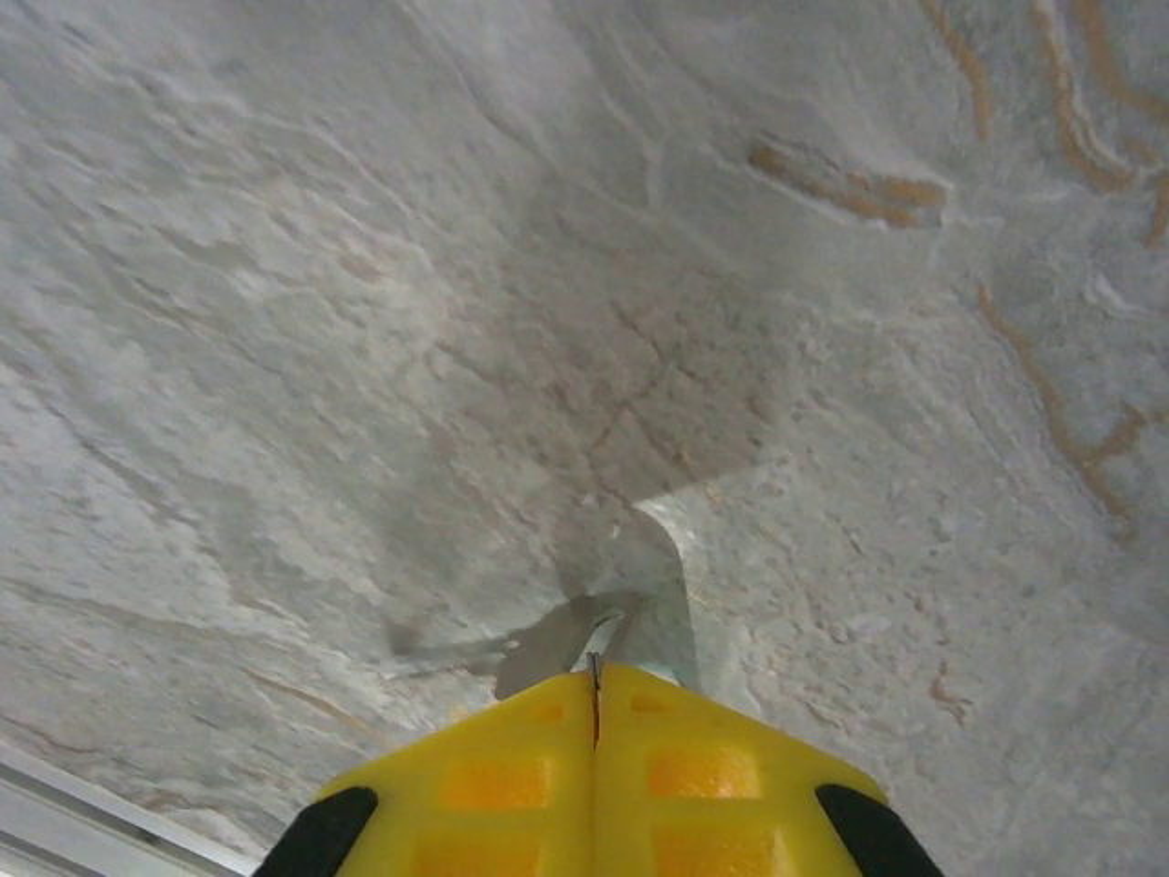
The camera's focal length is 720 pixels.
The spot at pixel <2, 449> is 0.000 m above the floor.
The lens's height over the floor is 0.090 m.
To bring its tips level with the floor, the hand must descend 0.027 m.
